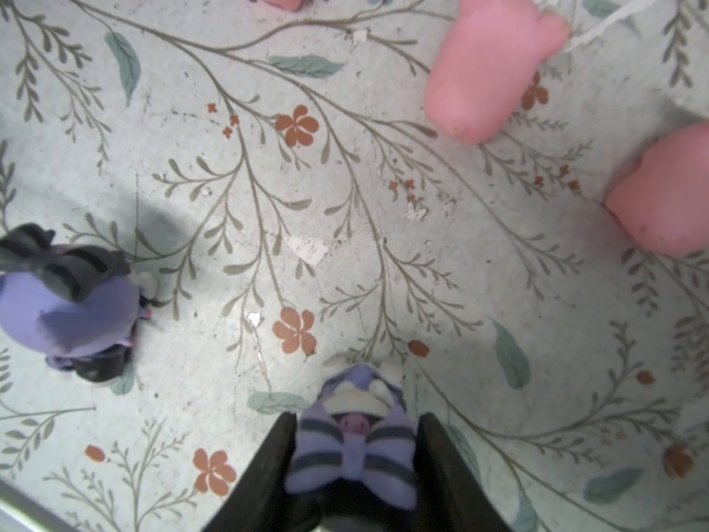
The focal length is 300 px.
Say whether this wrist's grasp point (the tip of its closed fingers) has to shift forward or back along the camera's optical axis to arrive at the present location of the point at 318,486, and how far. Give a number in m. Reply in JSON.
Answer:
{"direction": "back", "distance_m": 0.028}

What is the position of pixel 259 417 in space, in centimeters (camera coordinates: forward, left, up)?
(12.1, 3.8, -5.6)

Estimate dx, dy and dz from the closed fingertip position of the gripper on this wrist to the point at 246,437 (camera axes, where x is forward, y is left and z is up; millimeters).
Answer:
(26, 43, -16)

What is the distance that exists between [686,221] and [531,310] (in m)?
0.050

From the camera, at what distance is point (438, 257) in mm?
114

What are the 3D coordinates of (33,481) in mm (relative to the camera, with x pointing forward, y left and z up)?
(127, 132, -84)

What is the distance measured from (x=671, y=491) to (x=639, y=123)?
13.1 centimetres

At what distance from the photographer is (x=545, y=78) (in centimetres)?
10.9

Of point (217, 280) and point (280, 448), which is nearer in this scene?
point (280, 448)

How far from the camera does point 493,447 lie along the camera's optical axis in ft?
0.383

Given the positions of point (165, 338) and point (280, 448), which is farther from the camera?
point (165, 338)

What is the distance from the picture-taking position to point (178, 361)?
0.121 m

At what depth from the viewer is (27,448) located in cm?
12.6

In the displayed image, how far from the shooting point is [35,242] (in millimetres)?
86

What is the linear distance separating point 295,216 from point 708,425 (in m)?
0.174

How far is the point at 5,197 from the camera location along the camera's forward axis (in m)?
0.121

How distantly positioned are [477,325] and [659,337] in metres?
0.068

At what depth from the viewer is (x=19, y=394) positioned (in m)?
0.125

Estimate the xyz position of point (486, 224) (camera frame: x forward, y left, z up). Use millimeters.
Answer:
(113, -50, 15)

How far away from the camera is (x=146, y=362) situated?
122 millimetres

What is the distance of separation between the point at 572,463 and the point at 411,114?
0.140m

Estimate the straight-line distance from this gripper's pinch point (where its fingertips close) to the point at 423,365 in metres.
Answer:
0.036

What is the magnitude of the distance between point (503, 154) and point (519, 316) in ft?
0.191

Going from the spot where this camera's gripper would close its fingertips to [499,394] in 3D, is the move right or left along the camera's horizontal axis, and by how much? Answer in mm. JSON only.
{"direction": "right", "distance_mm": 56}
